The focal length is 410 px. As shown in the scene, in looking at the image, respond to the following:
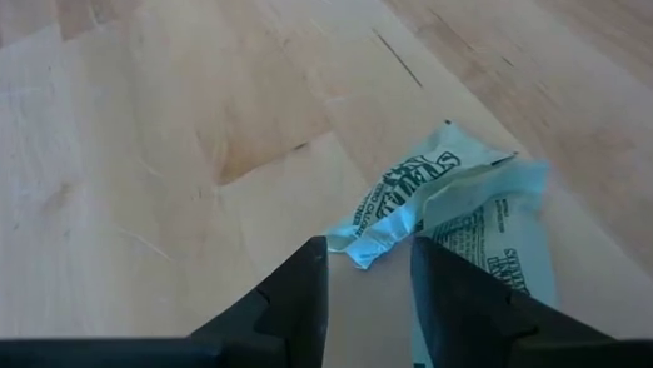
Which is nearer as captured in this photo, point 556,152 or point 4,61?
point 556,152

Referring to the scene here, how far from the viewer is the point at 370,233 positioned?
109 mm

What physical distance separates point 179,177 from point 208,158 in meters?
0.01

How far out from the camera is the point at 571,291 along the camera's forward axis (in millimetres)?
99

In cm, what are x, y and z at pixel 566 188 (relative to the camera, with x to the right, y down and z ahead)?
(6.7, 0.1, 11.1)

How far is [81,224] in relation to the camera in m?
0.14

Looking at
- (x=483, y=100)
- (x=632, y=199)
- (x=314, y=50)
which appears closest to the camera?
(x=632, y=199)

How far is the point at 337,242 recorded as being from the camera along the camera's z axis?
0.12m

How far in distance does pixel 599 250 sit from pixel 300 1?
0.475 feet

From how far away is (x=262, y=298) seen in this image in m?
0.07

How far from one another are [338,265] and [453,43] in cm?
9.1

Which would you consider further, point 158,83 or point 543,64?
point 158,83

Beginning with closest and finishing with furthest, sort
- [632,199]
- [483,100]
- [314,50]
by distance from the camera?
1. [632,199]
2. [483,100]
3. [314,50]

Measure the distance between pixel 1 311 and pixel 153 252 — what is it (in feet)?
0.17

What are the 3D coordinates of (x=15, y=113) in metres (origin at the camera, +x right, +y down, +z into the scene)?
(-0.135, -0.031, 0.177)

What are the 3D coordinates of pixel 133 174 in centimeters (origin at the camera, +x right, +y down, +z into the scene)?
(-6.9, -0.3, 14.6)

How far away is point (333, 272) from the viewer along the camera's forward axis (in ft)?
0.37

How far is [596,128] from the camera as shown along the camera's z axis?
118mm

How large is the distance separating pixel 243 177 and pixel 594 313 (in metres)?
0.11

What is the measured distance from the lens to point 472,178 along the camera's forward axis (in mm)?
109

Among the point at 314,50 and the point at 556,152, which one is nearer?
the point at 556,152

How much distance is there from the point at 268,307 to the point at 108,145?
0.12 meters

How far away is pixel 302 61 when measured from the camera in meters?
0.16
